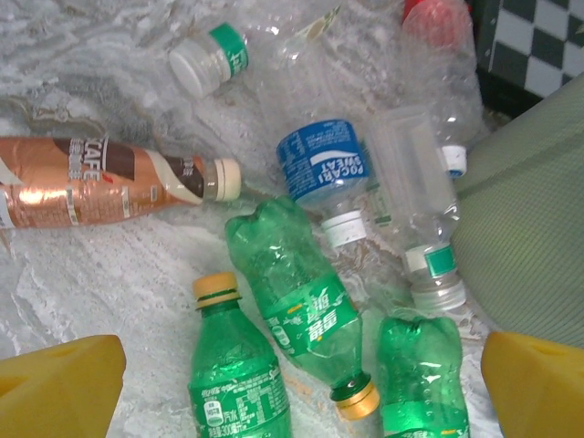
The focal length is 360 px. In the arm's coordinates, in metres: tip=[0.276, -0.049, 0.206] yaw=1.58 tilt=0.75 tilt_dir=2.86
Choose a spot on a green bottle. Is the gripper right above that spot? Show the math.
Green bottle: at (235, 387)
Where the gripper would land: (244, 332)
Offset right in the picture ≈ -0.005 m
Offset up in the picture ≈ -0.030 m
Picture right, in the arm's axes = (cos(yaw), sin(yaw)) = (cos(1.58), sin(1.58)) = (-0.009, 1.000)
Picture up, in the arm's axes = (-sin(yaw), cos(yaw)) = (-1.000, -0.009)
Move = offset right · picture right + offset up · picture up = -0.005 · (-0.009, 1.000) + (-0.030) · (-1.000, -0.009) = (0.030, -0.005) m
Goal = tip + move = (0.276, -0.049) + (0.030, -0.005) = (0.306, -0.054) m
Distance to move = √(0.030² + (-0.005)²) = 0.030 m
Lined up (within 0.02 m)? 0.030 ≥ 0.02, so no
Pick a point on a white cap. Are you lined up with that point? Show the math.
White cap: at (454, 152)
Where the gripper would land: (244, 332)
Offset right in the picture ≈ 0.170 m
Offset up in the picture ≈ 0.142 m
Picture right, in the arm's axes = (cos(yaw), sin(yaw)) = (cos(1.58), sin(1.58)) = (-0.009, 1.000)
Picture up, in the arm's axes = (-sin(yaw), cos(yaw)) = (-1.000, -0.009)
Move = offset right · picture right + offset up · picture up = 0.170 · (-0.009, 1.000) + 0.142 · (-1.000, -0.009) = (-0.144, 0.169) m
Goal = tip + move = (0.276, -0.049) + (-0.144, 0.169) = (0.132, 0.120) m
Distance to move = √((-0.144)² + 0.169²) = 0.222 m
Lined up (within 0.02 m)? 0.222 ≥ 0.02, so no
